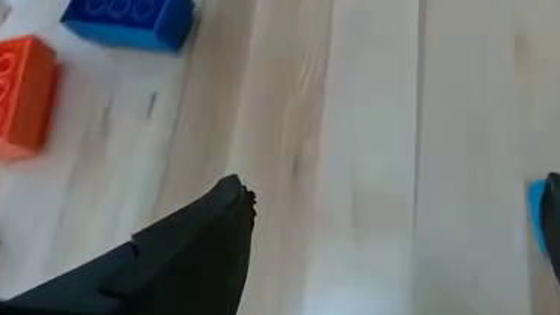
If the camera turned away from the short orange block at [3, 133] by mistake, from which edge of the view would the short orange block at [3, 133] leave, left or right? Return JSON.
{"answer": "left"}
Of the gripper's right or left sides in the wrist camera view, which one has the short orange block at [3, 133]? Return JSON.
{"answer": "left"}
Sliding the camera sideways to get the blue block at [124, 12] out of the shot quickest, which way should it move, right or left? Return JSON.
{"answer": "right"}
